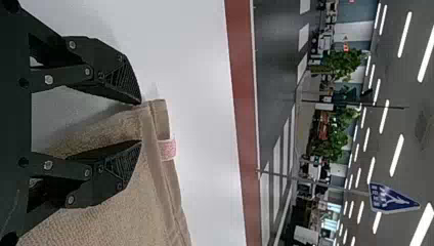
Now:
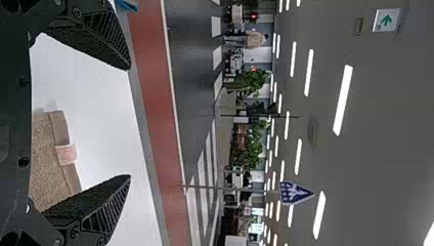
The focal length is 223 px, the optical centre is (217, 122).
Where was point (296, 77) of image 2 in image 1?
[406, 57]
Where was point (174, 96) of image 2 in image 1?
[255, 79]
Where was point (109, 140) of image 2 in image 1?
[207, 136]
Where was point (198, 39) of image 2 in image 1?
[284, 17]
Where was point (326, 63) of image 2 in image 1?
out of view
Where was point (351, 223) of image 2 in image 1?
out of view
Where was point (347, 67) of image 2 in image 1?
out of view
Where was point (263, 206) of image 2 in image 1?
[341, 203]
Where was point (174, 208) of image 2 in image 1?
[247, 191]
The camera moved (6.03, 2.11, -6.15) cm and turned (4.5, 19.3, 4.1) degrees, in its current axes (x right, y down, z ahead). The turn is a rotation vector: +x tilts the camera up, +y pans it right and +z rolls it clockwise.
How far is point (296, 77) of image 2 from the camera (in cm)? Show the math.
Match in image 1: (406, 57)
Lens distortion: small
Corrected for the turn = (406, 57) rotated by (-4.5, -19.3, -4.1) degrees = (297, 77)
Disparity in x = 297 − 296 = 1 px, too small to triangulate
Estimated depth ≈ 779.9 cm
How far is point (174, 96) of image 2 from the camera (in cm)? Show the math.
Match in image 1: (255, 79)
Lens distortion: small
Corrected for the turn = (255, 79) rotated by (-4.5, -19.3, -4.1) degrees = (177, 97)
Disparity in x = 177 − 174 = 3 px, too small to triangulate
Estimated depth ≈ 324.1 cm
